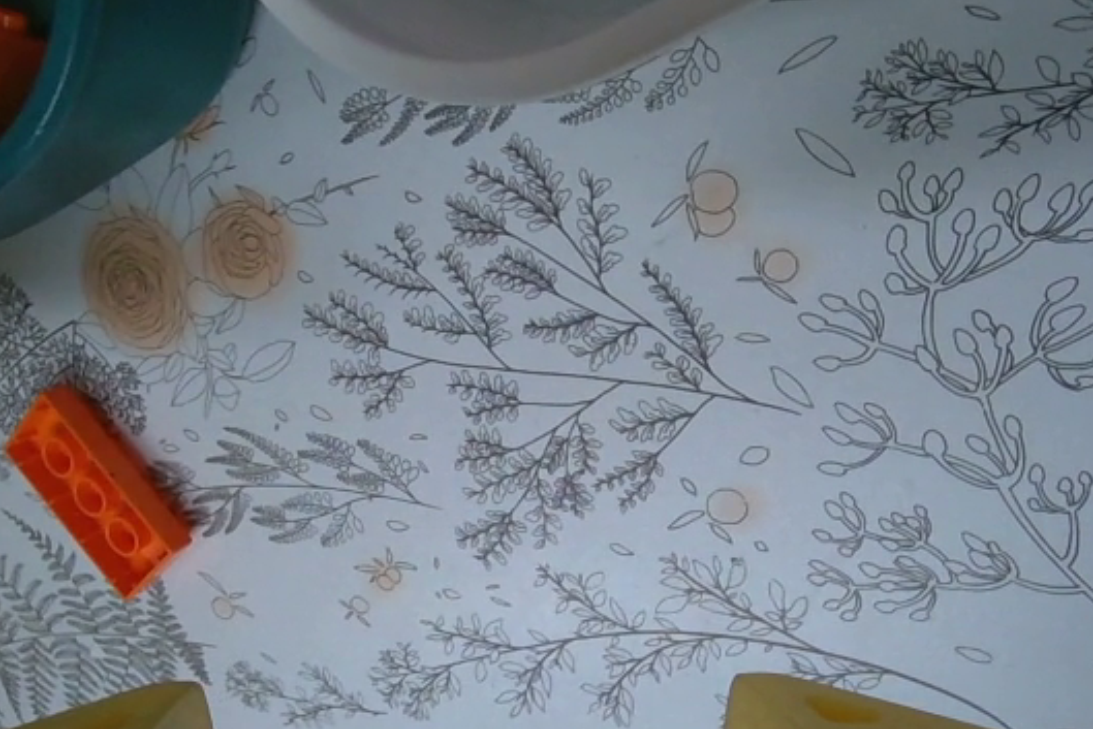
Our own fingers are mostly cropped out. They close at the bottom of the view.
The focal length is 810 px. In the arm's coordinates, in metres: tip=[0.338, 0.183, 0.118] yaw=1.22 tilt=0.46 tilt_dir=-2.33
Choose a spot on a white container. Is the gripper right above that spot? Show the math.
White container: pixel (509, 7)
Going straight down, the gripper lands at: (651, 451)
Offset right in the image ≈ -0.032 m
Offset up in the image ≈ 0.096 m
Image right, in the arm's axes = (cos(yaw), sin(yaw)) = (cos(1.22), sin(1.22)) = (0.344, 0.939)
Image up, in the arm's axes = (-sin(yaw), cos(yaw)) = (-0.939, 0.344)
Move = offset right * image right + offset up * image up = -0.032 * (0.344, 0.939) + 0.096 * (-0.939, 0.344) = (-0.101, 0.003) m
Target = tip + move = (0.338, 0.183) + (-0.101, 0.003) = (0.237, 0.186) m
Length of the move = sqrt((-0.101)^2 + 0.003^2) = 0.101 m
Lined up (within 0.02 m)? 0.101 >= 0.02, so no
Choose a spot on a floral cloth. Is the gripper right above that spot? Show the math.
Floral cloth: pixel (591, 403)
Going straight down, the gripper lands at: (651, 451)
Offset right in the image ≈ -0.014 m
Offset up in the image ≈ 0.010 m
Image right, in the arm's axes = (cos(yaw), sin(yaw)) = (cos(1.22), sin(1.22)) = (0.344, 0.939)
Image up, in the arm's axes = (-sin(yaw), cos(yaw)) = (-0.939, 0.344)
Move = offset right * image right + offset up * image up = -0.014 * (0.344, 0.939) + 0.010 * (-0.939, 0.344) = (-0.014, -0.010) m
Target = tip + move = (0.338, 0.183) + (-0.014, -0.010) = (0.324, 0.173) m
Length of the move = sqrt((-0.014)^2 + (-0.010)^2) = 0.017 m
Lined up (within 0.02 m)? 0.017 < 0.02, so yes
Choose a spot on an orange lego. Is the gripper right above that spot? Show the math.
Orange lego: pixel (73, 459)
Going straight down, the gripper lands at: (651, 451)
Offset right in the image ≈ -0.172 m
Offset up in the image ≈ -0.018 m
Image right, in the arm's axes = (cos(yaw), sin(yaw)) = (cos(1.22), sin(1.22)) = (0.344, 0.939)
Image up, in the arm's axes = (-sin(yaw), cos(yaw)) = (-0.939, 0.344)
Move = offset right * image right + offset up * image up = -0.172 * (0.344, 0.939) + (-0.018) * (-0.939, 0.344) = (-0.042, -0.168) m
Target = tip + move = (0.338, 0.183) + (-0.042, -0.168) = (0.296, 0.015) m
Length of the move = sqrt((-0.042)^2 + (-0.168)^2) = 0.173 m
Lined up (within 0.02 m)? 0.173 >= 0.02, so no
